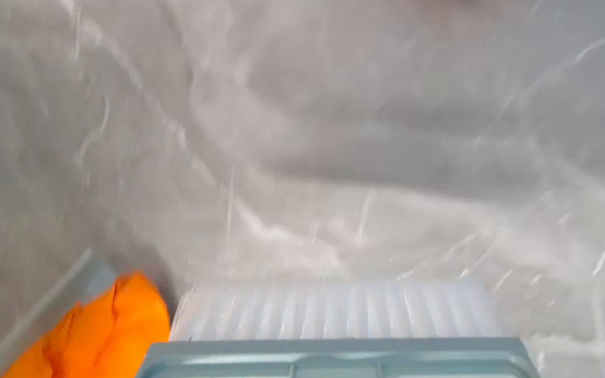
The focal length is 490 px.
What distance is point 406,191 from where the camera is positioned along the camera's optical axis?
0.747 feet

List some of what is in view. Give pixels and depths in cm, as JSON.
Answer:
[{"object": "pale blue brush", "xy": [337, 368], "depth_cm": 11.2}]

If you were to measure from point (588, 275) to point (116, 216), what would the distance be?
23.2 centimetres

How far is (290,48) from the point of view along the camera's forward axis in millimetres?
253

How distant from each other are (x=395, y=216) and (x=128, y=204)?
0.463ft

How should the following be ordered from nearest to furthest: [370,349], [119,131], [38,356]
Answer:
1. [370,349]
2. [38,356]
3. [119,131]

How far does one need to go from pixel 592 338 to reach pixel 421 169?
0.327 feet

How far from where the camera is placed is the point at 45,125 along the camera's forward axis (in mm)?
290

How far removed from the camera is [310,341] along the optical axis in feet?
0.379

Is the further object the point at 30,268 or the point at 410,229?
the point at 30,268

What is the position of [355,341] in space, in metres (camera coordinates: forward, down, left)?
(0.115, 0.034, -0.013)

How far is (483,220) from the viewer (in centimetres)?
21.6

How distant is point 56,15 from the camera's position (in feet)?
0.975

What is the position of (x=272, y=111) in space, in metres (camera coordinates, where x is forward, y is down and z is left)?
(0.252, -0.035, 0.014)

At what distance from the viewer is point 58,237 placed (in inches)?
10.99

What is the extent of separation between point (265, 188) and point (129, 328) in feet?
0.298

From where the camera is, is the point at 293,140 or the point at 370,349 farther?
the point at 293,140

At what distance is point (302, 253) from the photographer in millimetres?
238
